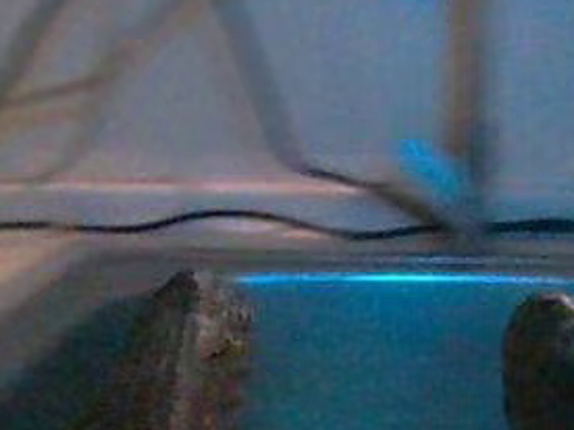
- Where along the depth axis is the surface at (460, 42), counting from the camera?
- 0.577 meters
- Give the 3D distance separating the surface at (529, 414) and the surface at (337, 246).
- 0.499 meters
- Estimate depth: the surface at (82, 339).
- 0.455 meters
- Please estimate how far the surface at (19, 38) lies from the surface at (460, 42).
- 0.308 meters
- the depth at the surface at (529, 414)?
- 0.091 meters
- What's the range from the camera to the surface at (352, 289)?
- 0.532 meters
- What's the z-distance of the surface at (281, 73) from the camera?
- 0.601 meters
